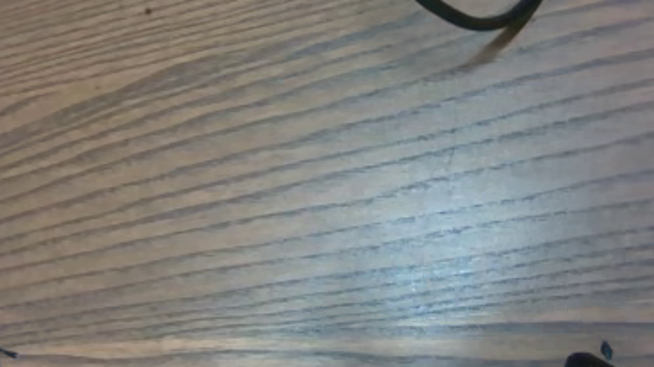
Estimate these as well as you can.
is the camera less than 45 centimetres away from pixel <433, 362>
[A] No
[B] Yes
[B] Yes
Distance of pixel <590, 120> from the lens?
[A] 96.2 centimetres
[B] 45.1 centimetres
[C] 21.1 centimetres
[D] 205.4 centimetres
[C] 21.1 centimetres
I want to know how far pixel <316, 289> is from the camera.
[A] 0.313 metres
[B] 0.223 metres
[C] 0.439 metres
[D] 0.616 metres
[B] 0.223 metres
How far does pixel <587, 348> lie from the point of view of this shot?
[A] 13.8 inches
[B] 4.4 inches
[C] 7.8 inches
[C] 7.8 inches
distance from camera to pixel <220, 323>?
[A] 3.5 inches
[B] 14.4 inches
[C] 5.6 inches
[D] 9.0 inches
[D] 9.0 inches
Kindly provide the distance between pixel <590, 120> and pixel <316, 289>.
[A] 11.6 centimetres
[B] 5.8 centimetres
[A] 11.6 centimetres
